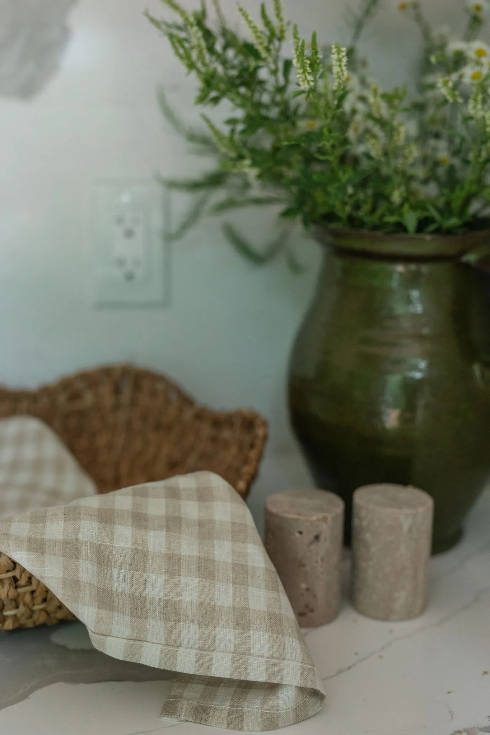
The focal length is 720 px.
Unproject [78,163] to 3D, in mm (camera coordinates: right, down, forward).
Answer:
(-203, -248, 875)

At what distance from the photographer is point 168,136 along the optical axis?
34.8 inches

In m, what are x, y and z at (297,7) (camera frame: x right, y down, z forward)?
(0.06, -0.43, 0.86)

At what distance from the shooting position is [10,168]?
86cm

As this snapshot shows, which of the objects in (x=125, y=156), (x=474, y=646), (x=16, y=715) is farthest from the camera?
(x=125, y=156)

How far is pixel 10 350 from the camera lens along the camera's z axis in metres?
0.92

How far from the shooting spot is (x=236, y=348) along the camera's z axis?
972 mm

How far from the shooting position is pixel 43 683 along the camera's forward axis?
55cm

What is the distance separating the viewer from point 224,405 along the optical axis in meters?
0.99

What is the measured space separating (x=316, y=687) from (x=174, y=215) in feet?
1.95

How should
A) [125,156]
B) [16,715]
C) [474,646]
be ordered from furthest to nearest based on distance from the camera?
1. [125,156]
2. [474,646]
3. [16,715]

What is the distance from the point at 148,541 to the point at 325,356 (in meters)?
0.29

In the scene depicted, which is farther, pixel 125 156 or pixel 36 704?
pixel 125 156

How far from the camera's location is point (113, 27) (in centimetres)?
84

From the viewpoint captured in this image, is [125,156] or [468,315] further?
[125,156]

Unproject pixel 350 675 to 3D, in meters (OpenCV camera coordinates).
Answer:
(0.08, 0.24, 0.57)

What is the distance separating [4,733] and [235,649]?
0.55ft

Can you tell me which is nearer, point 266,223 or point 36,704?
point 36,704

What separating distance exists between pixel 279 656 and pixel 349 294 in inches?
14.0

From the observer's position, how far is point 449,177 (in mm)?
690

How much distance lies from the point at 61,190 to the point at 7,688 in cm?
57

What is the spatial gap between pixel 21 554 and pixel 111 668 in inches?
5.6

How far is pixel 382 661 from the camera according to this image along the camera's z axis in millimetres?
584
